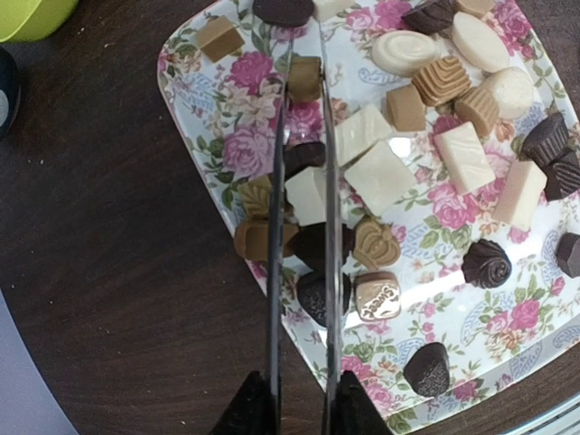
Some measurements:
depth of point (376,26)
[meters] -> It's 0.146 meters away.
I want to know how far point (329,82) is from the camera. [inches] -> That's 6.1 inches.
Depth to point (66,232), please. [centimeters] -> Its depth is about 20.6 centimeters.
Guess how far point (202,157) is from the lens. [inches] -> 6.3 inches.
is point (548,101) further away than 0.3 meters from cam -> no
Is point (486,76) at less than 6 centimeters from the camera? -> no
